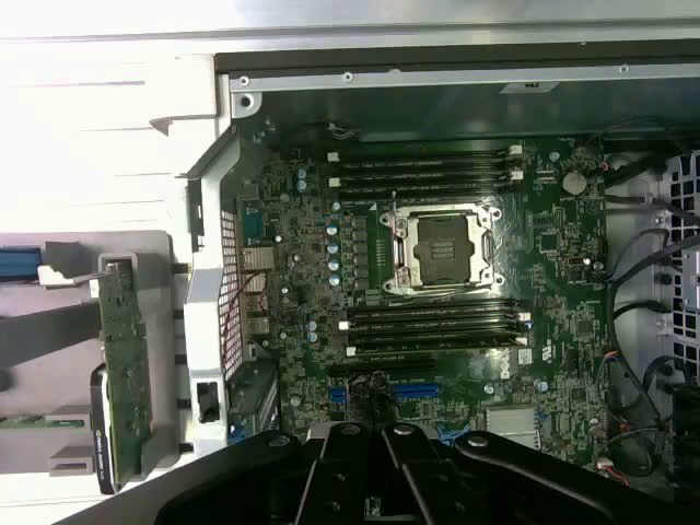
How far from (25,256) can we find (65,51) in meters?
0.184

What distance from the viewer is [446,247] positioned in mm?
358

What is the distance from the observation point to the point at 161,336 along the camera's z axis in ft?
1.218

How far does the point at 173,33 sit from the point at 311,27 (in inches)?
4.65

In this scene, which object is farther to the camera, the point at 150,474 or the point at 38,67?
the point at 38,67

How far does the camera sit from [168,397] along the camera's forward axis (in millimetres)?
374

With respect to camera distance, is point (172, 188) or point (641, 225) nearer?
point (172, 188)

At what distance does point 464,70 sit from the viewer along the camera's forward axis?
0.210 meters

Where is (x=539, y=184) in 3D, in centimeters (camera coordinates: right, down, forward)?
(16.1, -7.0, 36.2)

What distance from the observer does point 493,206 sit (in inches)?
14.15

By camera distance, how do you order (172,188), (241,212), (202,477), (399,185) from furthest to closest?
(399,185) → (241,212) → (172,188) → (202,477)

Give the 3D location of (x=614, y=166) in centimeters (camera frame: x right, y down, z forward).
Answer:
(23.5, -8.9, 37.8)

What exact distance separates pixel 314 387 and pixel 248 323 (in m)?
0.079

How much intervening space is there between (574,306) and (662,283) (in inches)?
3.45

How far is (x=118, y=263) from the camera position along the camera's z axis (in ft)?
1.048

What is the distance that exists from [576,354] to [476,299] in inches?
3.98

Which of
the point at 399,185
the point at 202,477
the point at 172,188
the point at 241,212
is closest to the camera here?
the point at 202,477

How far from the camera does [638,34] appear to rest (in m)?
0.369

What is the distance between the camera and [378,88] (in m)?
0.210

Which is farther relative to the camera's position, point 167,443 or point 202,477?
point 167,443

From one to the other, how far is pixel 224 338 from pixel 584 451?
1.076ft

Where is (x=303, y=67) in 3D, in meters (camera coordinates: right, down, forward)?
(-0.022, -0.096, 0.205)

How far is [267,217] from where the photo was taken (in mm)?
355
